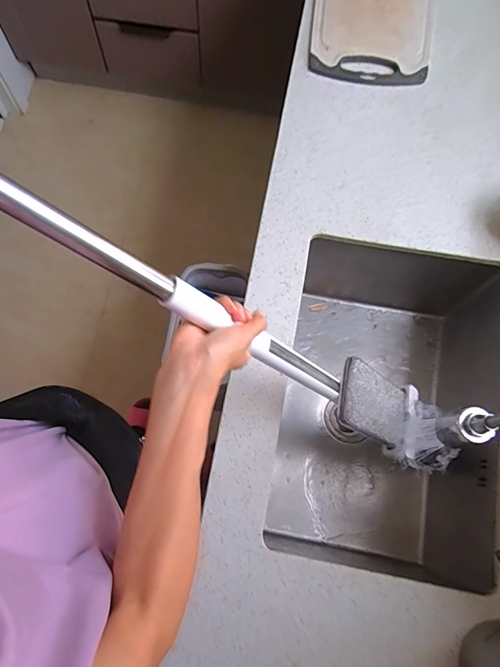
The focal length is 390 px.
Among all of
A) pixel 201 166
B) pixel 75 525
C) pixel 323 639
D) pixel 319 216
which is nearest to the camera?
pixel 75 525

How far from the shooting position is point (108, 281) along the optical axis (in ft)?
5.10

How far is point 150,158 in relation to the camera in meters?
1.81

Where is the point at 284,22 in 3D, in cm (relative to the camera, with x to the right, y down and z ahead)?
(9.5, -100.4, 151.7)

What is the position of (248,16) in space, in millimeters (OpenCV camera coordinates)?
(-26, -1033, 1520)

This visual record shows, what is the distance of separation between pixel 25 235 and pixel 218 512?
4.437ft

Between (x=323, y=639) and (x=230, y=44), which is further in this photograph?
(x=230, y=44)

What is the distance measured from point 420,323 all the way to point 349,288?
17.6cm

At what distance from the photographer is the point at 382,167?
31.43 inches

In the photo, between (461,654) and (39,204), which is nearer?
(39,204)

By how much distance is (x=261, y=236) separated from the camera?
2.397 ft

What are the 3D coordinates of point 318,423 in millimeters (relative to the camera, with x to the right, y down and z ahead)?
(140, 204, 813)

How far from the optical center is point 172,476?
12.13 inches

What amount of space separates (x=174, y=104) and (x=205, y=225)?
1.578 feet

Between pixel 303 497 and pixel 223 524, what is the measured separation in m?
0.27

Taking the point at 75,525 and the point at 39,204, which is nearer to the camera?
the point at 39,204

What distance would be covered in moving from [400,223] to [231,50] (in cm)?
123.2

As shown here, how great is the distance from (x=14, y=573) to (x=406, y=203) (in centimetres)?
79.0

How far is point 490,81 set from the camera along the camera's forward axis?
895mm

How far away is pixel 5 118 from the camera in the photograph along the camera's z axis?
1.71 metres

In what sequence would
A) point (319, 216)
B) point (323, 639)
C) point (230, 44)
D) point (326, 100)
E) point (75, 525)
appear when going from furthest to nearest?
point (230, 44) → point (326, 100) → point (319, 216) → point (323, 639) → point (75, 525)

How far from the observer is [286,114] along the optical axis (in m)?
0.82

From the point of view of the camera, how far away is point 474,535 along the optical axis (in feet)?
2.25
